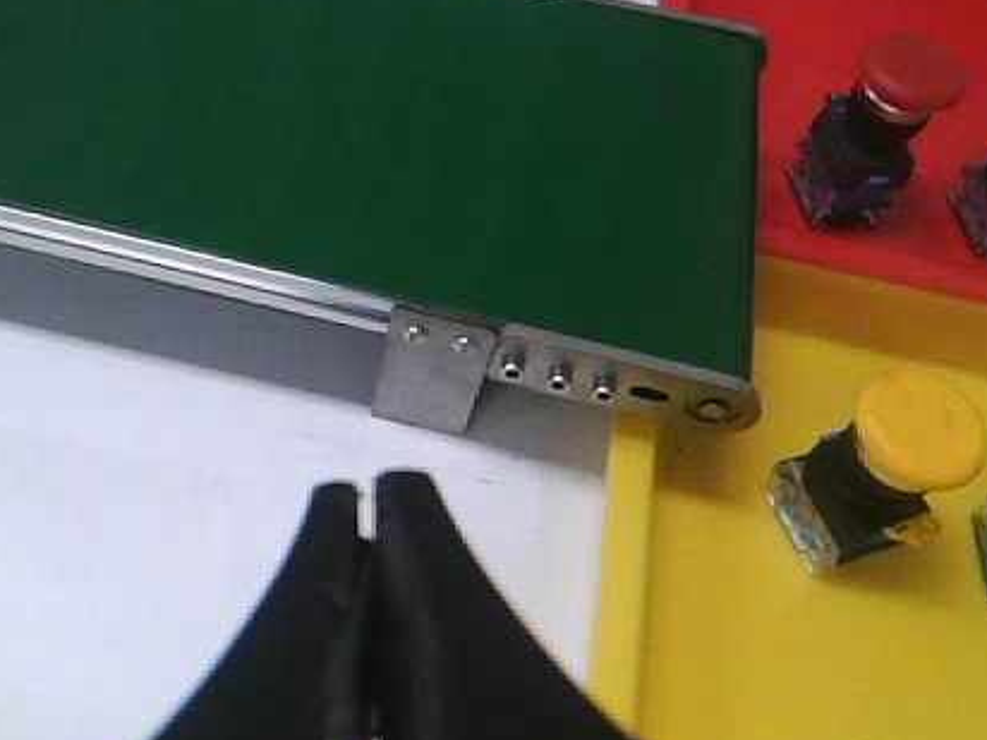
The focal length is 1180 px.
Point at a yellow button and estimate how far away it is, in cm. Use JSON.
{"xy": [923, 437], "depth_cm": 34.4}
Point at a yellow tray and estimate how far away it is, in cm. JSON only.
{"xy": [863, 707], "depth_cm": 36.9}
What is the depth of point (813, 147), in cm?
47.3
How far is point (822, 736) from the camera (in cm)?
36.2
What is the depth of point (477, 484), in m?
0.402
